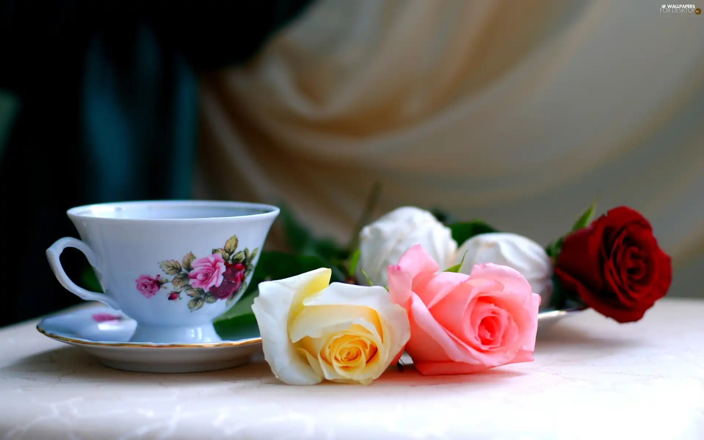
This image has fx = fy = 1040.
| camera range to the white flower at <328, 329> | 46.0 cm. |
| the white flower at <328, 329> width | 6.8 cm. |
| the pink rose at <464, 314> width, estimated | 6.9 cm. |
